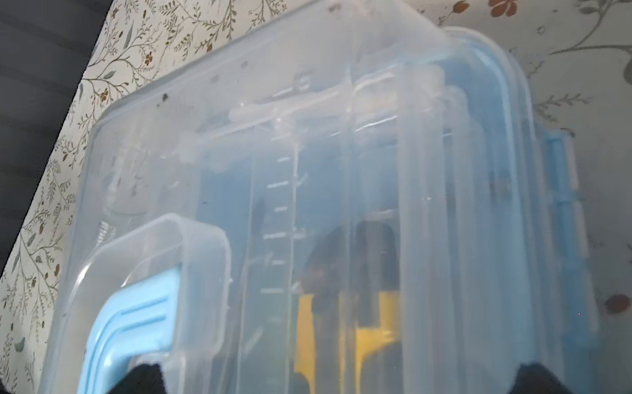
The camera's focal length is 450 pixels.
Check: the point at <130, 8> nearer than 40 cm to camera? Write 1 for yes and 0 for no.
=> 0
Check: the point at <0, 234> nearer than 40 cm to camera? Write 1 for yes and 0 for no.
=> 0
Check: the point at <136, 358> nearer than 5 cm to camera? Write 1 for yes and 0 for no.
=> 0
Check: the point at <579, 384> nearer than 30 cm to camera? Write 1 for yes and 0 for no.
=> 1
